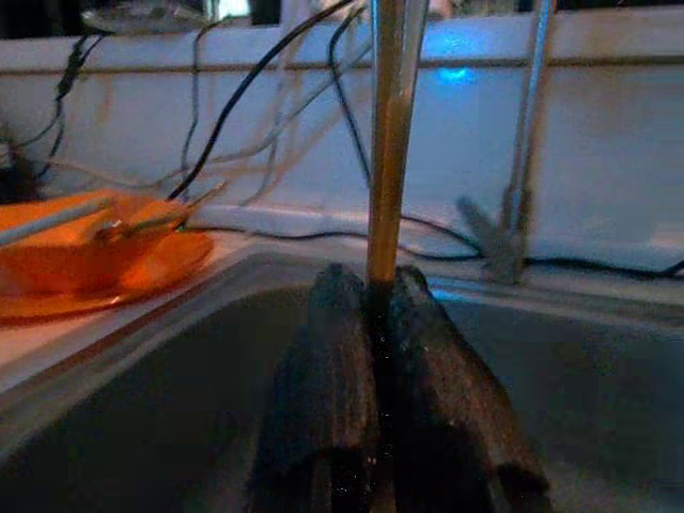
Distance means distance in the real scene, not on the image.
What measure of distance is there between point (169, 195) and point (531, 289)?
0.425 m

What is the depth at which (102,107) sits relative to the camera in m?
0.558

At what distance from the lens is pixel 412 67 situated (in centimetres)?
7.3

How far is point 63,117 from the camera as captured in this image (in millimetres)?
582

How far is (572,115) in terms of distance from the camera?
369 millimetres

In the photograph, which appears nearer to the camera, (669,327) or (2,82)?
(669,327)

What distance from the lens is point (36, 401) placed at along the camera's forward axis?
0.232m

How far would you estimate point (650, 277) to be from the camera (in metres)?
0.377

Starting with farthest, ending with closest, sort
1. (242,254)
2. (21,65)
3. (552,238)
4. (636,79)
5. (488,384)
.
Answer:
(21,65), (242,254), (552,238), (636,79), (488,384)

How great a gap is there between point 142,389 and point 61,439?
0.196ft

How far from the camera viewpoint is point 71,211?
246 millimetres

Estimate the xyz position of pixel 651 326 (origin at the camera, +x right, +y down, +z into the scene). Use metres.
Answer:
(0.232, 0.058, 0.316)

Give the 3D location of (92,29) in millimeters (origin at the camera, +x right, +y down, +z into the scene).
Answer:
(-301, -266, 519)

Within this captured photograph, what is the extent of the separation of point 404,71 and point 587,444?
1.244 ft

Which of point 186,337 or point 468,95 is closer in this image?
point 186,337

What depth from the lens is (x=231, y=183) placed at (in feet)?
1.725

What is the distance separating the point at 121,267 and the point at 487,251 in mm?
311

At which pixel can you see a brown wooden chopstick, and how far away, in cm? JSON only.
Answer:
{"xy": [386, 139], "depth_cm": 7.7}
